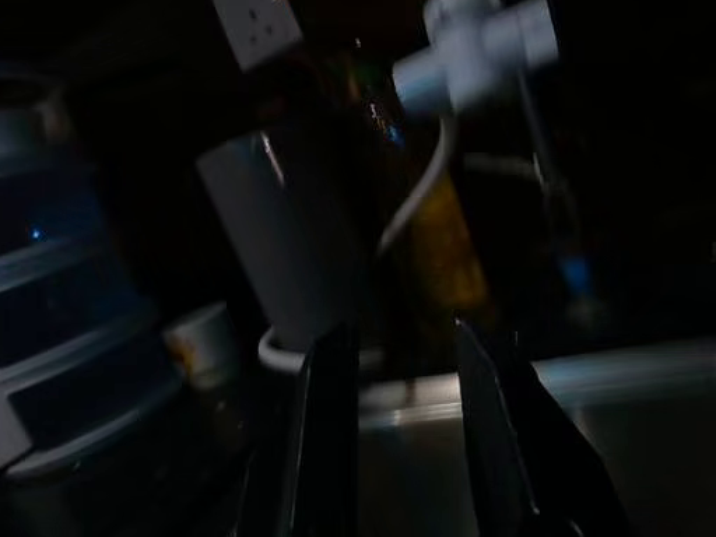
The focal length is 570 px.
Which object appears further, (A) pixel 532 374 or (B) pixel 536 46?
(B) pixel 536 46

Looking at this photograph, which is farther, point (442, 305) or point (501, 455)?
point (442, 305)

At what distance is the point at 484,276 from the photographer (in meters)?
0.511

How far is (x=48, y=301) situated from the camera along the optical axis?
1.939 ft

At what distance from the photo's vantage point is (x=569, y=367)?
1.411ft

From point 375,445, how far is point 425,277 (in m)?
0.159

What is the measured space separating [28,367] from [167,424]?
149 mm

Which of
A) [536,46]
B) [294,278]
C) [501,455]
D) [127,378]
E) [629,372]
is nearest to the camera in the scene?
[501,455]

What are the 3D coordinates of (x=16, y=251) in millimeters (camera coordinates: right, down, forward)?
(-355, -18, 584)

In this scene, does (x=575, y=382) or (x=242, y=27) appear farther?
(x=242, y=27)

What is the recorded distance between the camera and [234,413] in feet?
1.838

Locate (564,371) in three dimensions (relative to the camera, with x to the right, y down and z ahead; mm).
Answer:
(158, 78, 432)

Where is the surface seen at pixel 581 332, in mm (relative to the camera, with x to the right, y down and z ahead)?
(178, 51, 450)

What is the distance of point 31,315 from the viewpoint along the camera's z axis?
582 mm

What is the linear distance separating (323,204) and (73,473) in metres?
0.372

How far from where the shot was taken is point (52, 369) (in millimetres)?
577

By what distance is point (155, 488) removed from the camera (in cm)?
46.0

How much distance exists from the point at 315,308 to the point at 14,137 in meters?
0.375

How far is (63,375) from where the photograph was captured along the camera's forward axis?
0.593 metres

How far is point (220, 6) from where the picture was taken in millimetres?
561

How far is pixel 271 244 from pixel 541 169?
0.773 ft

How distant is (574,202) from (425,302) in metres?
0.193

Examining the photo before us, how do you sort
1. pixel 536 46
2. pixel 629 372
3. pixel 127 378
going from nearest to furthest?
pixel 536 46 < pixel 629 372 < pixel 127 378
